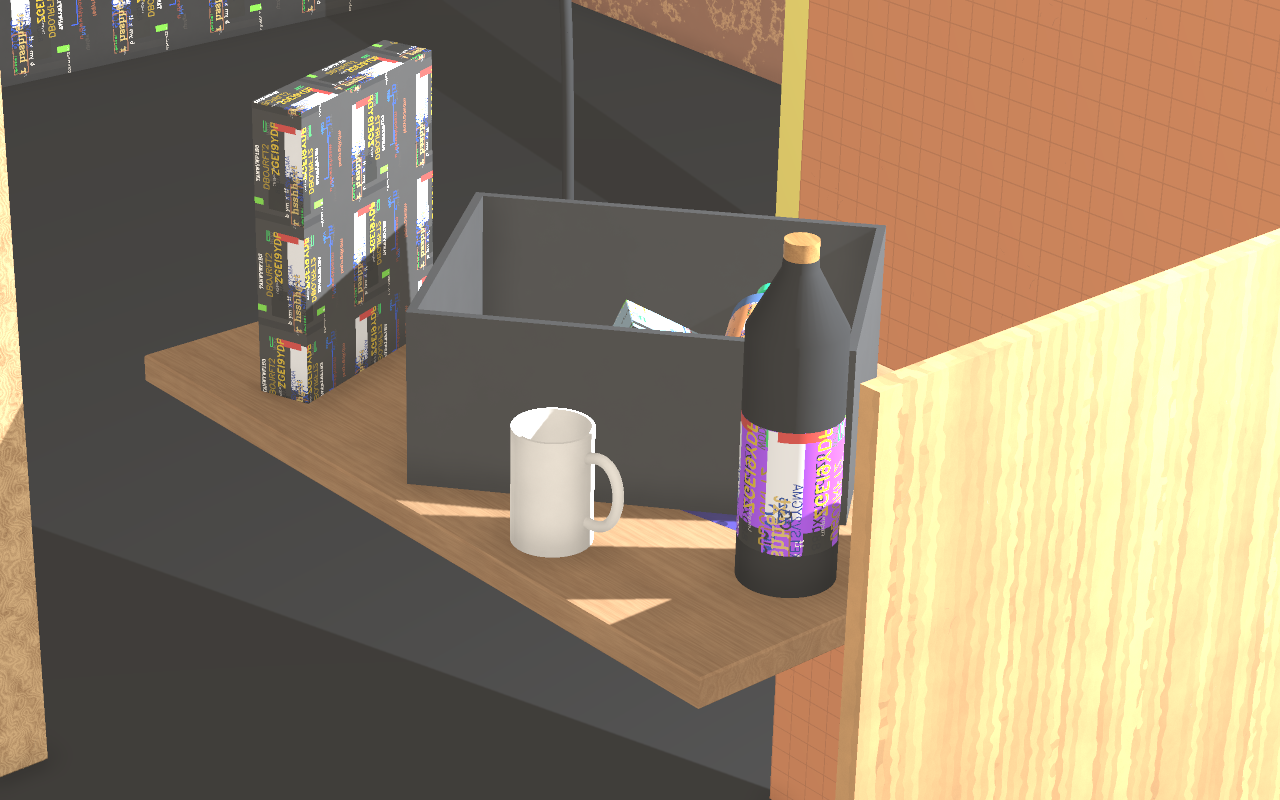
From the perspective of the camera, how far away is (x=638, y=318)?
2.752 meters

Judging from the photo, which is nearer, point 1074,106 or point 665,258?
point 665,258

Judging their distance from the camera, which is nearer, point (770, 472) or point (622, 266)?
point (770, 472)

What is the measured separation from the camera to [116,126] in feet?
20.193

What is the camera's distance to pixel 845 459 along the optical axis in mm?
2670

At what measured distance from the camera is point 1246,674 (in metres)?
2.650

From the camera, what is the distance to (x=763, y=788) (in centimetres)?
395.5

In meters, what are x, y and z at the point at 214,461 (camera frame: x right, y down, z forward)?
(-0.672, 0.097, 4.784)

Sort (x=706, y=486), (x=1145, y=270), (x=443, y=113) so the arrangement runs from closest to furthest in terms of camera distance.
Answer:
(x=706, y=486) < (x=1145, y=270) < (x=443, y=113)

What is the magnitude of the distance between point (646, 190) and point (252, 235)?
2.576 feet

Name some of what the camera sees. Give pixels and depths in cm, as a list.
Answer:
- bottle (792,430): 250.7 cm
- mug (557,483): 259.9 cm

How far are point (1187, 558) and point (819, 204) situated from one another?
3.681ft

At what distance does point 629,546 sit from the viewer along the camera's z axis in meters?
2.652

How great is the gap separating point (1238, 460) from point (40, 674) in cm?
191.2

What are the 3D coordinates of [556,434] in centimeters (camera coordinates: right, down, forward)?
(-7.3, 3.0, 265.7)

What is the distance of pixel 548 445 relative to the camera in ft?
8.477

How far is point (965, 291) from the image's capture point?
3.411m

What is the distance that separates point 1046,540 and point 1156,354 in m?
0.172
